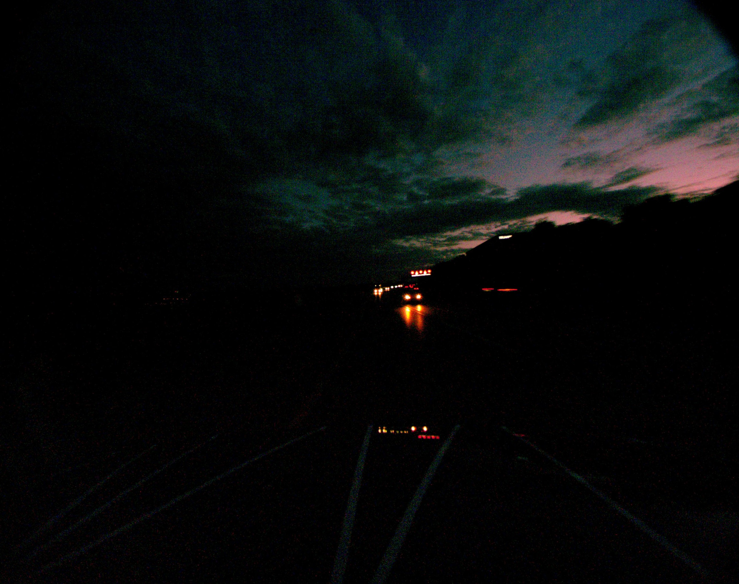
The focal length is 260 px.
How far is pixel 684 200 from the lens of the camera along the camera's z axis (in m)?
32.0

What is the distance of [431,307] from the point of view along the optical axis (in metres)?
23.2

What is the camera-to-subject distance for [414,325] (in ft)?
39.7

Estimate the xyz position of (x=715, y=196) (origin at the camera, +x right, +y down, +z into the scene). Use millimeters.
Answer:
(36741, -10523, 27650)

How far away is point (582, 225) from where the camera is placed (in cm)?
4789

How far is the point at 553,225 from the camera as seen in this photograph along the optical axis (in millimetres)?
56366

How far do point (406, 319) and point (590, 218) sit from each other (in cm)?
5244

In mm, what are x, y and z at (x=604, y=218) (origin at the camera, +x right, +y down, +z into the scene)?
(40849, -13305, 45450)

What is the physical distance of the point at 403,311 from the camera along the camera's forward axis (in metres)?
20.1

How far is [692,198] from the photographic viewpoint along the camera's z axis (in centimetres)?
3177

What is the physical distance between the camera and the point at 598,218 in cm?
4682

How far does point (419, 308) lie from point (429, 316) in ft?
24.0

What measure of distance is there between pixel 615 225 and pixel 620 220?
19.6ft

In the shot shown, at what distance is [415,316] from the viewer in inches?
625

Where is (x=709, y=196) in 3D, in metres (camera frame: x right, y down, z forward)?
(41.33, -11.95, 31.69)
